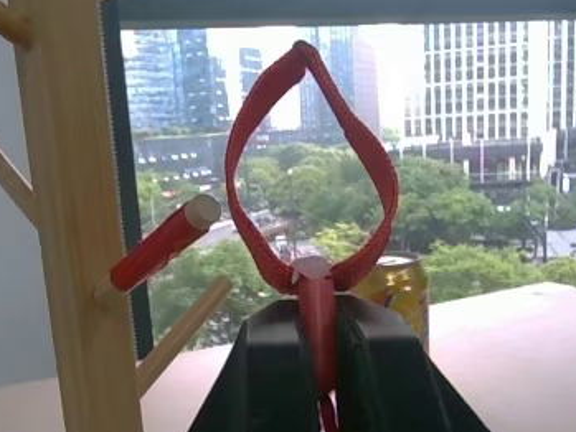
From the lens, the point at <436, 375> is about 0.08 metres away.
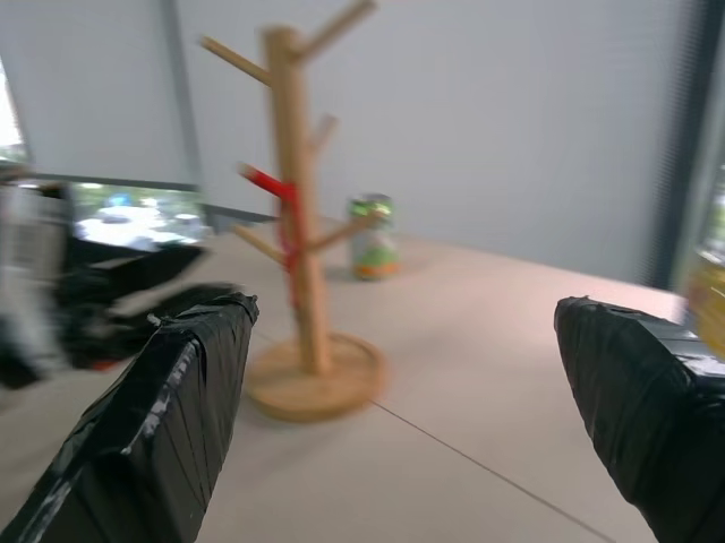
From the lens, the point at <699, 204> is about 0.65 metres away.
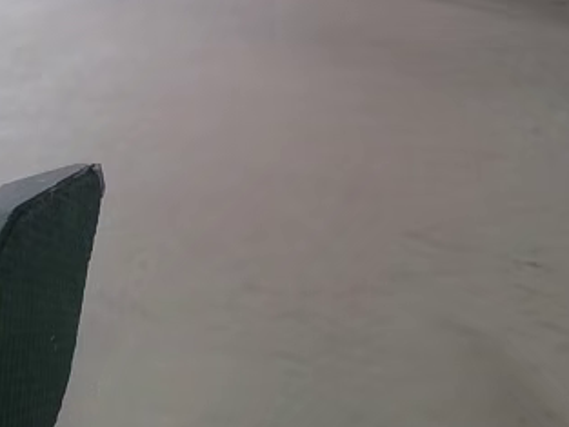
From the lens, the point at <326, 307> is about 0.15 metres away.
